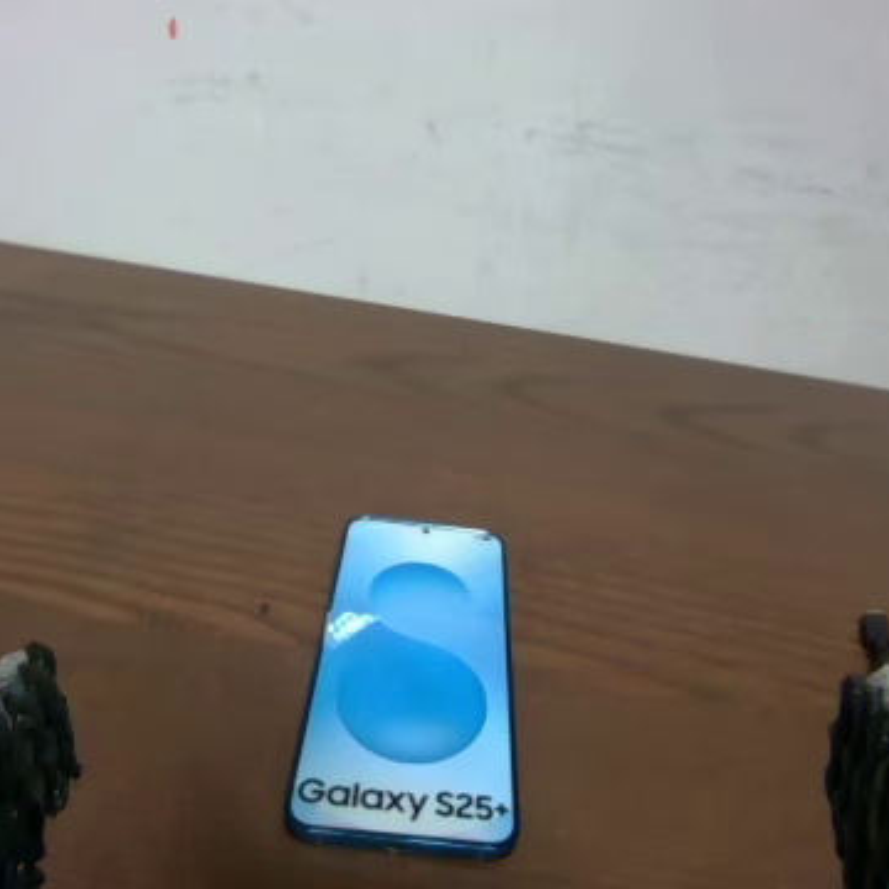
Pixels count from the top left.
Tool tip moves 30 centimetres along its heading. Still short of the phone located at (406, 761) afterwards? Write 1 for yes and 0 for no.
0
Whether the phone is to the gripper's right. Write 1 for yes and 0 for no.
0
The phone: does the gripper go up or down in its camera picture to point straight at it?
down
